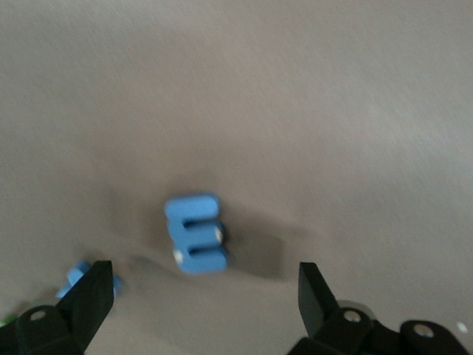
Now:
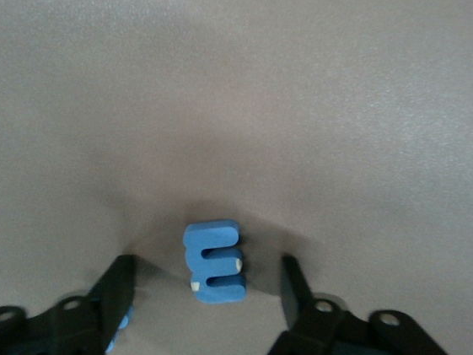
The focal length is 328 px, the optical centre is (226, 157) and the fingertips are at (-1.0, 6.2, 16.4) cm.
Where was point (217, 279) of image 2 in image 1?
[199, 250]
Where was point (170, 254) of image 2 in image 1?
[154, 227]
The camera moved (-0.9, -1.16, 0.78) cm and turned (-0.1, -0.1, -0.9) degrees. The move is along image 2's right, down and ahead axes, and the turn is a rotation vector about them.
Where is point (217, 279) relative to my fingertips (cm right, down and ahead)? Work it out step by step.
Same point in image 1: (199, 250)
Lens distortion: small
Corrected for the turn = (199, 250) rotated by (0.1, 0.1, 0.9) degrees = (198, 249)
Disparity in y = 249 - 279 = -30 px
Pixels from centre = 249 - 157 = 92 px
Depth = (focal length × move down - pixels from centre × move ahead) / disparity = (328 × (-1.16) - 92 × 0.78) / (-30) = (-380.48 - 71.76) / (-30) = -452.24 / (-30) = 15.1 cm
Right of the camera = (x - centre x) × depth / focal length = (217 - 226) × 15.1 / 328 = -0.4 cm
Down from the camera = (y - centre y) × depth / focal length = (279 - 157) × 15.1 / 328 = 5.6 cm
From the fingertips = (right, down, depth) - fingertips = (-0.4, 5.6, 15.1) - (-1.0, 6.2, 16.4) = (0.6, -0.6, -1.3) cm
Between the fingers? yes
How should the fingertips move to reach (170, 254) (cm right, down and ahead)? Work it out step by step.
Same point in image 1: (154, 227)
Lens distortion: small
Corrected for the turn = (154, 227) rotated by (0.1, 0.1, 0.9) degrees = (154, 225)
Disparity in y = 225 - 254 = -29 px
Pixels from centre = 225 - 157 = 68 px
Depth = (focal length × move down - pixels from centre × move ahead) / disparity = (328 × (-1.16) - 68 × 0.78) / (-29) = (-380.48 - 53.04) / (-29) = -433.52 / (-29) = 14.9 cm
Right of the camera = (x - centre x) × depth / focal length = (170 - 226) × 14.9 / 328 = -2.5 cm
Down from the camera = (y - centre y) × depth / focal length = (254 - 157) × 14.9 / 328 = 4.4 cm
From the fingertips = (right, down, depth) - fingertips = (-2.5, 4.4, 14.9) - (-1.0, 6.2, 16.4) = (-1.5, -1.8, -1.5) cm
Between the fingers? no
